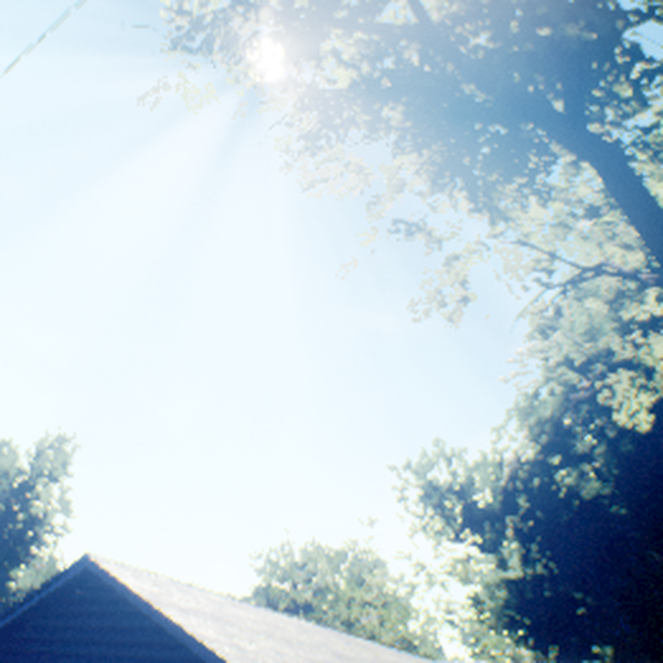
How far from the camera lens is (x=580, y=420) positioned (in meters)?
30.2

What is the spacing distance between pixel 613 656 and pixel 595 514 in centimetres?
522

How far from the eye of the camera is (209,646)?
1203 cm

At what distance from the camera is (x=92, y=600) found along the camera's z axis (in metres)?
15.2

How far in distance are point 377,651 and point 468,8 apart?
13.6m

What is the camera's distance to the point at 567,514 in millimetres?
32988

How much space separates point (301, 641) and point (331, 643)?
1483 millimetres

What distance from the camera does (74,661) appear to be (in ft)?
48.6

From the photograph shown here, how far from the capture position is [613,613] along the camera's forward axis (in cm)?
3000

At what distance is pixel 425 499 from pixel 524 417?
21.0ft

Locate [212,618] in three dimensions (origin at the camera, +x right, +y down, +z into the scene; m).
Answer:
(-2.13, 4.67, 14.13)

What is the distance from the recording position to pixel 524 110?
11149 mm

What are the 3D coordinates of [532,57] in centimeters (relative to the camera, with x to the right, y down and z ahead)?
(280, -404, 1193)

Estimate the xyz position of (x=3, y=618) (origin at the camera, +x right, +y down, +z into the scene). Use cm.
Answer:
(-650, 551, 1589)

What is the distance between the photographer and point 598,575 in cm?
3067

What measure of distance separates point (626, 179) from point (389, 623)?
74.1 meters

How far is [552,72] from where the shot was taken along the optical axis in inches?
475
